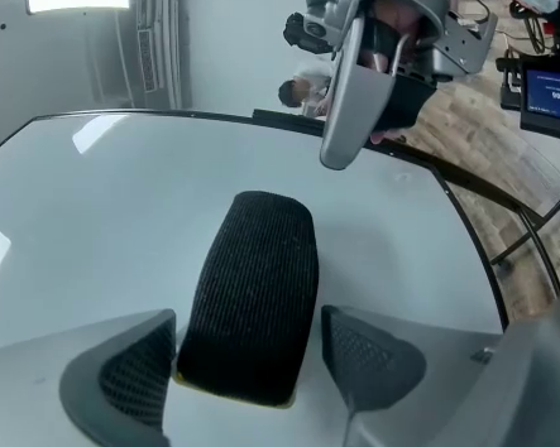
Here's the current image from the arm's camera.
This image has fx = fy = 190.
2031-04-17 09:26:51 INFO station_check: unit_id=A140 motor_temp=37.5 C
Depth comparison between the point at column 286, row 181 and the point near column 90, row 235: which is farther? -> The point at column 286, row 181
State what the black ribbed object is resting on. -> The black ribbed object is on a glossy white tabletop.
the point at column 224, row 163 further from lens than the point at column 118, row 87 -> No
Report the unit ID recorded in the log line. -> A140
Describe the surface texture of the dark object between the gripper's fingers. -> It is covered in fine, parallel ridges that run along its length.
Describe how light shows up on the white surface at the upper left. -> As a bright, glossy reflection
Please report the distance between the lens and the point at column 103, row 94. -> 1629 millimeters
